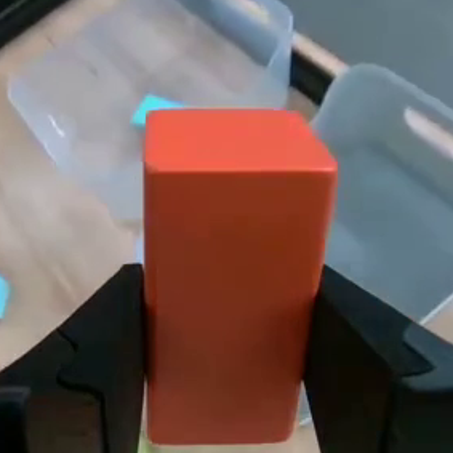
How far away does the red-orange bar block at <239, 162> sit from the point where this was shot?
3.1in
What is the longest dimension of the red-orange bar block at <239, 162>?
2.5in
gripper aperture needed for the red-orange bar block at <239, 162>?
1.1in
